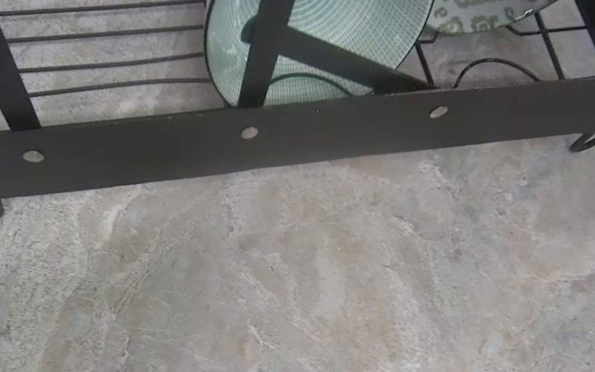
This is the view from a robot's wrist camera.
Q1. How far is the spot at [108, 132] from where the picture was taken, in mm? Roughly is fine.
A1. 189

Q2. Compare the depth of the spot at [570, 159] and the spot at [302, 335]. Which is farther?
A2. spot at [570, 159]

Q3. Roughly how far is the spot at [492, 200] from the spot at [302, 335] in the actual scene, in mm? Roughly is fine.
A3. 149

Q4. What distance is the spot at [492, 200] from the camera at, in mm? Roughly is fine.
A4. 306

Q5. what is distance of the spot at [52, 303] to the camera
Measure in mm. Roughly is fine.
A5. 213

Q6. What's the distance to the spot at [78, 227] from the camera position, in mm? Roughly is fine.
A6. 233

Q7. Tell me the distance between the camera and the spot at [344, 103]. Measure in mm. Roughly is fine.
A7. 217

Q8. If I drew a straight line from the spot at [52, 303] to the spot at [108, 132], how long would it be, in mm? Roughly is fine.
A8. 92

